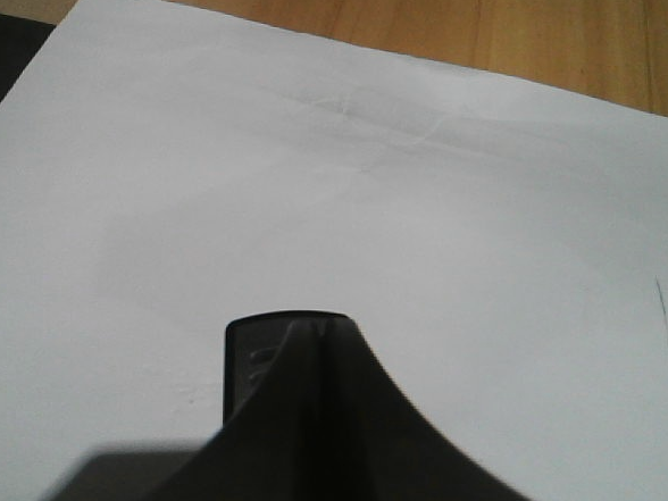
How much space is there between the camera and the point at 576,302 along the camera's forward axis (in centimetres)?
19.5

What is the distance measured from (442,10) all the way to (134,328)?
195mm

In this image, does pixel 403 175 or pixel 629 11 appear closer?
pixel 403 175

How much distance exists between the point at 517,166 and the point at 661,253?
58mm

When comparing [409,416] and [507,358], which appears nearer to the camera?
[409,416]

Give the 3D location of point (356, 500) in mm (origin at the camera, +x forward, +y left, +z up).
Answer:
(62, -2, -27)

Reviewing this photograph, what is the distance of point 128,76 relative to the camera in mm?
238

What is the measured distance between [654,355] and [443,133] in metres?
0.107

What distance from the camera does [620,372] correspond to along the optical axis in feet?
0.608

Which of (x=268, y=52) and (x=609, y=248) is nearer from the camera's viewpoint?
(x=609, y=248)

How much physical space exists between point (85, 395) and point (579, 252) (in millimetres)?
173

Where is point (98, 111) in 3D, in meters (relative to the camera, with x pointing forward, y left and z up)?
(0.229, 0.097, 0.057)

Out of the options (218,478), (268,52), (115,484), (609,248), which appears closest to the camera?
(218,478)

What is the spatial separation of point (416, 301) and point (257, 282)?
0.055m

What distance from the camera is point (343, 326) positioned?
115 millimetres

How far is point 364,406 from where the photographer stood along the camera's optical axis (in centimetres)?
8.6

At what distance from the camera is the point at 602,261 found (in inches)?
7.98

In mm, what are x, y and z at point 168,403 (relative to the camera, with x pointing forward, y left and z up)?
(177, 51, -47)

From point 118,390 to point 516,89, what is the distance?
19.2 cm

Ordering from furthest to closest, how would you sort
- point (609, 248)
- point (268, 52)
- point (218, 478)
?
point (268, 52) > point (609, 248) > point (218, 478)

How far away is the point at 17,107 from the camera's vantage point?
0.750 feet

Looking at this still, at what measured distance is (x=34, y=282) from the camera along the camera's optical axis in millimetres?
195

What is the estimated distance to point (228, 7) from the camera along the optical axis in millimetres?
261
